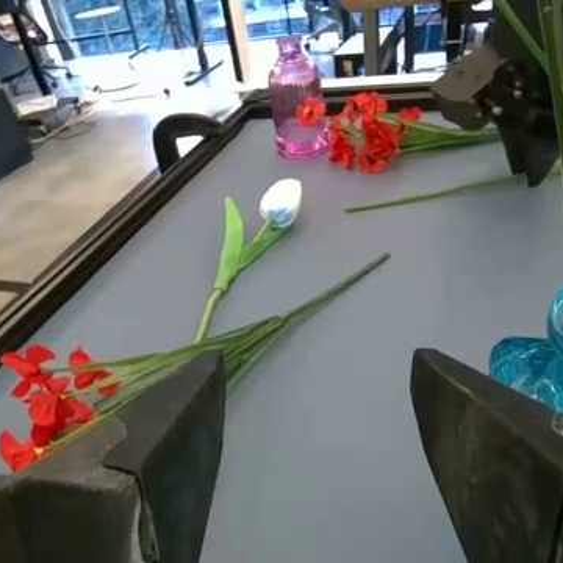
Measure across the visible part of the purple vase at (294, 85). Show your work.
Actual size: about 12.9 cm
Endpoints: (290, 38), (301, 156)
Size in the image = sqrt((301 - 290)^2 + (156 - 38)^2) = 119 px
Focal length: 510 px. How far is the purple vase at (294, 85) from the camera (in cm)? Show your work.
Distance = focal length * actual size / size in the image = 510 * 12.9 / 119 = 55.3 cm
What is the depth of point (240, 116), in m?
0.72
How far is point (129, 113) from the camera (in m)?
4.25
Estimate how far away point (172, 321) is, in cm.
38.1
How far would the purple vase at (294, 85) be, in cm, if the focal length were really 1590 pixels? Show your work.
Distance = focal length * actual size / size in the image = 1590 * 12.9 / 119 = 172.4 cm
